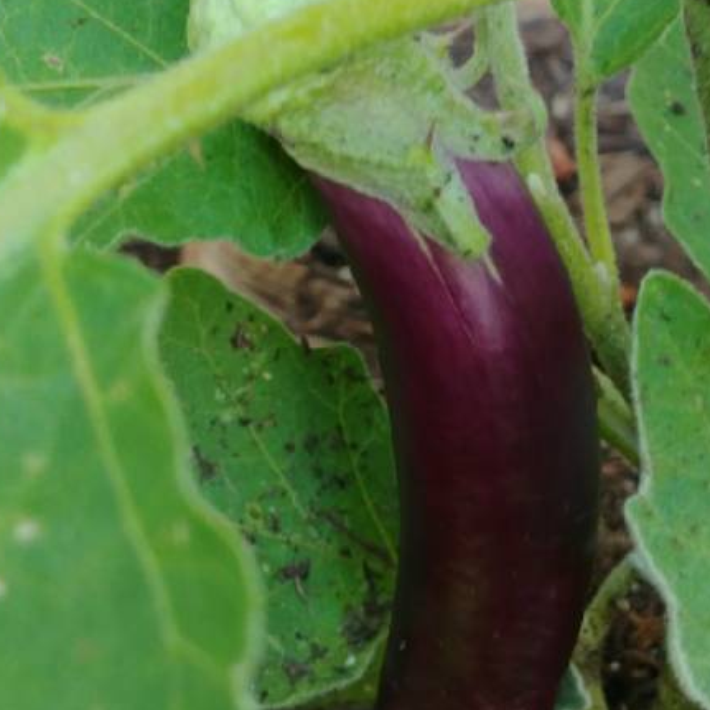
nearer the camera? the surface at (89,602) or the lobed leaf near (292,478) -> surface at (89,602)
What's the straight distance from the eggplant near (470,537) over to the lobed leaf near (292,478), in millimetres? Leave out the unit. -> 54
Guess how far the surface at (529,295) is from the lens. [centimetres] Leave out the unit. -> 46.9
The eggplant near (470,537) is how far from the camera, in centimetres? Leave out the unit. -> 48.4
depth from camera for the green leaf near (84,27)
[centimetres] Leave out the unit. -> 48.6
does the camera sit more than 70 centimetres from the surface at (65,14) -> No
